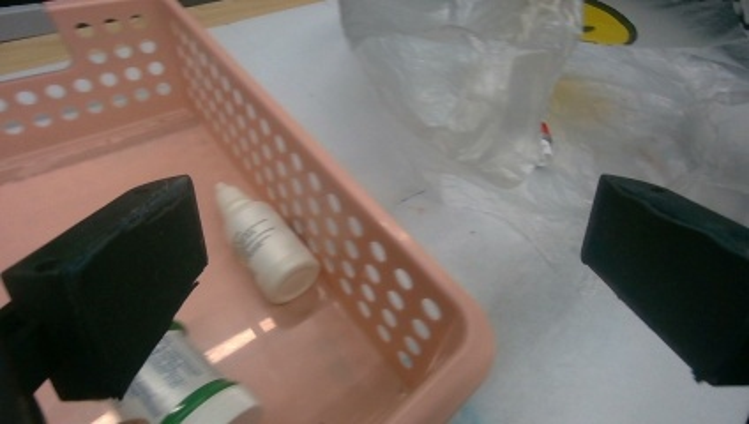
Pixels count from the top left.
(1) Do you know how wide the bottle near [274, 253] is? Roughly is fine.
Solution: 0.03 m.
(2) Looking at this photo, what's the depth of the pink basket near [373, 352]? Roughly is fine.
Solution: 0.19 m.
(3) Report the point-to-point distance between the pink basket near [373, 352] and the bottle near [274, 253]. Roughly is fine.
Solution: 0.07 m.
